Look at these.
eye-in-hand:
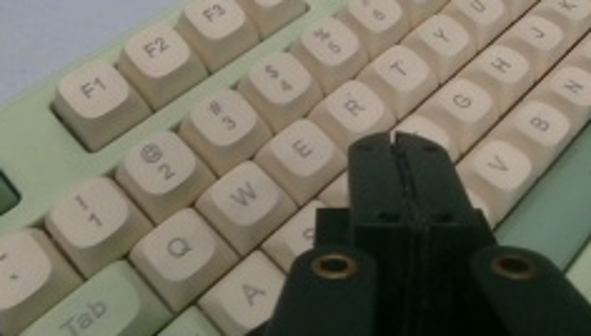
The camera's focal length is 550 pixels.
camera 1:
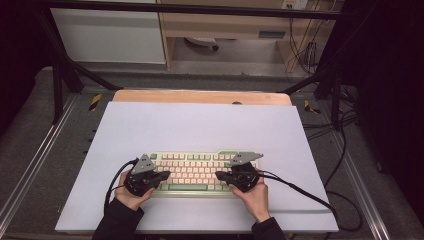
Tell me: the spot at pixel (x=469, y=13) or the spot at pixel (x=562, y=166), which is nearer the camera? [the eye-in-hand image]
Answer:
Should be the spot at pixel (x=562, y=166).
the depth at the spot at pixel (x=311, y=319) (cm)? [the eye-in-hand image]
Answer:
I'd estimate 6.2 cm.
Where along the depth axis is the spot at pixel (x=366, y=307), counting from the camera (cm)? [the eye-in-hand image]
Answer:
Roughly 6.3 cm.
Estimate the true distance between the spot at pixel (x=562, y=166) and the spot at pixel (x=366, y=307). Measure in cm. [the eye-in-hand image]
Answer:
Estimated: 9.9 cm.
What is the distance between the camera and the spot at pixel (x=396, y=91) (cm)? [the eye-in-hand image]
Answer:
Close to 14.7 cm.
